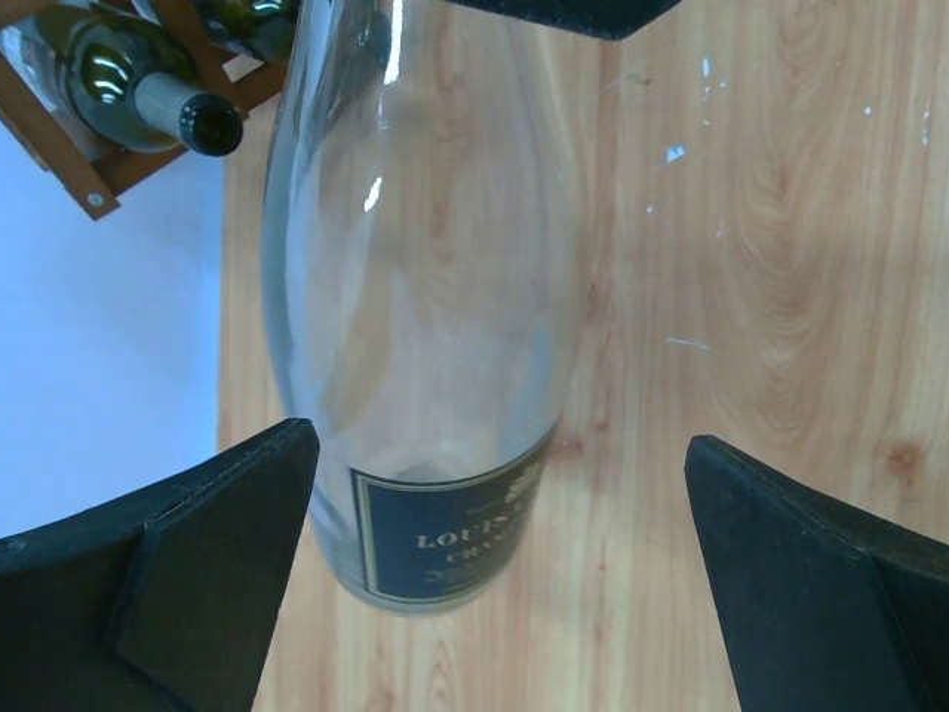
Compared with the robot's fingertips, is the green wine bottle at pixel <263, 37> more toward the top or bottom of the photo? top
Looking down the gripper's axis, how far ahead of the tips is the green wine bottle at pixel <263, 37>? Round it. roughly 33cm
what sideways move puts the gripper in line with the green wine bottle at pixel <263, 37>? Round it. left by 16cm
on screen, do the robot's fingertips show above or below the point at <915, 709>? above
